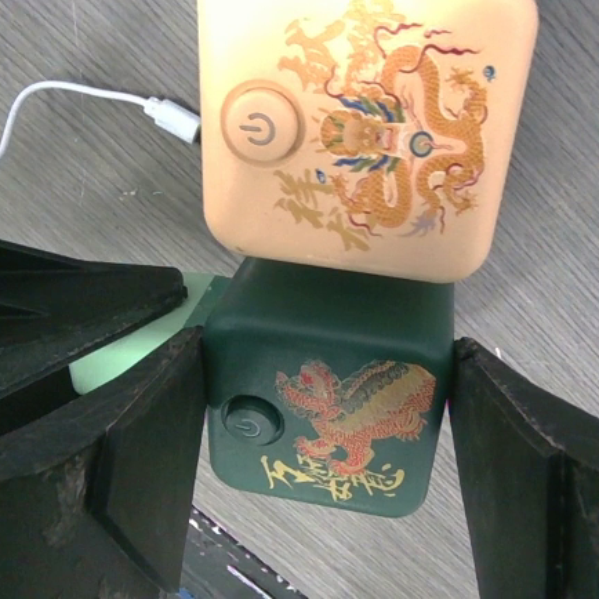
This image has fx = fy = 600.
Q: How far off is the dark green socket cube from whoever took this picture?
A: 12.7 centimetres.
